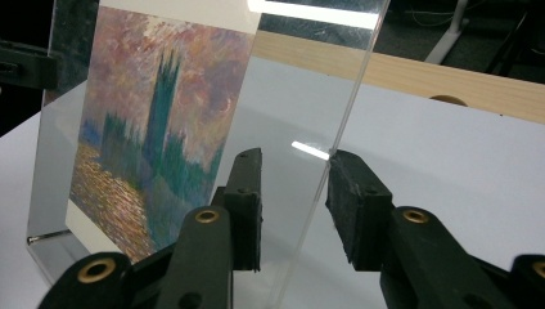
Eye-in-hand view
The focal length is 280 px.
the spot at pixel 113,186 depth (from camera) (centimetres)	19
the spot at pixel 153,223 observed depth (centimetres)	17
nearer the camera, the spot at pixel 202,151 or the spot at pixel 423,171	spot at pixel 202,151
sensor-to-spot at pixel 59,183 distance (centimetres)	22
